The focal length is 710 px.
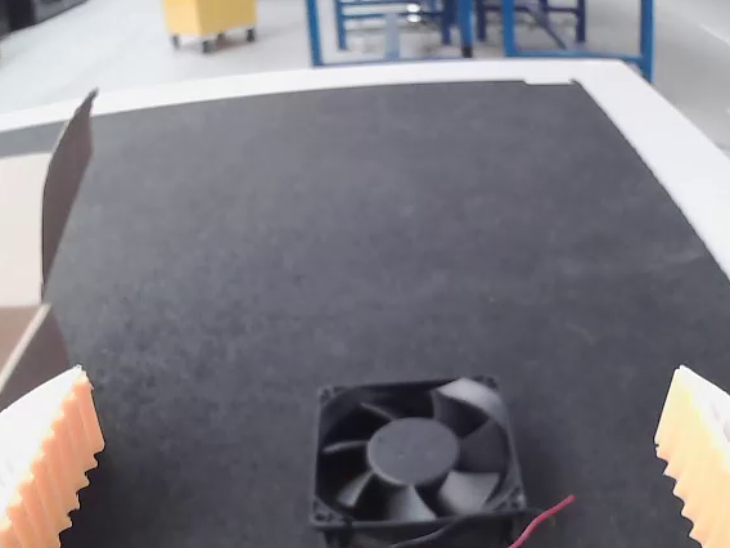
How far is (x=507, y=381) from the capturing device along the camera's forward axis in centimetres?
39.4

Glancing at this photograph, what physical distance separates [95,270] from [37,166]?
14.1 centimetres

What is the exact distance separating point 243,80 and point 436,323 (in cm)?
63.4

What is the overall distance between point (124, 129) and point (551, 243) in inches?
21.26

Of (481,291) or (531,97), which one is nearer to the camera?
(481,291)

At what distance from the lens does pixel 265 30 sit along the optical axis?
13.267ft

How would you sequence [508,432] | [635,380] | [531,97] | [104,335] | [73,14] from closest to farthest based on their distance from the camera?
1. [508,432]
2. [635,380]
3. [104,335]
4. [531,97]
5. [73,14]

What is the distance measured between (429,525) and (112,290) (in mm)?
315

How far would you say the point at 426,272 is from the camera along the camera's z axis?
499 millimetres

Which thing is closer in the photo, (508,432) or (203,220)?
(508,432)

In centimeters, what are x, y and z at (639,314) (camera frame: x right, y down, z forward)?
(18.4, 2.7, 44.4)

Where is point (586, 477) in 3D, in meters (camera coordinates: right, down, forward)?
(0.111, 0.102, 0.326)

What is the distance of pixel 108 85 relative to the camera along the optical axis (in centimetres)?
326.6

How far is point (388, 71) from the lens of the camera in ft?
3.139

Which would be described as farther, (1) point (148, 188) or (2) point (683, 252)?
(1) point (148, 188)

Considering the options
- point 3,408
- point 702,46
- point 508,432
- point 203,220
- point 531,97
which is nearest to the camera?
point 3,408

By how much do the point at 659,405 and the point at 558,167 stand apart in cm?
33.9

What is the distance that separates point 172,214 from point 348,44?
3103 mm

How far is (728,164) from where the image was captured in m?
0.681

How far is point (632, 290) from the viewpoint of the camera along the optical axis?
18.52 inches

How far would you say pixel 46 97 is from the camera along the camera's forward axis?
320.1cm

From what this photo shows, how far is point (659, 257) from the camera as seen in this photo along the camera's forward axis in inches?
19.95

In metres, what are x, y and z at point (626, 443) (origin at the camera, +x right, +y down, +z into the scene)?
(0.138, 0.089, 0.344)
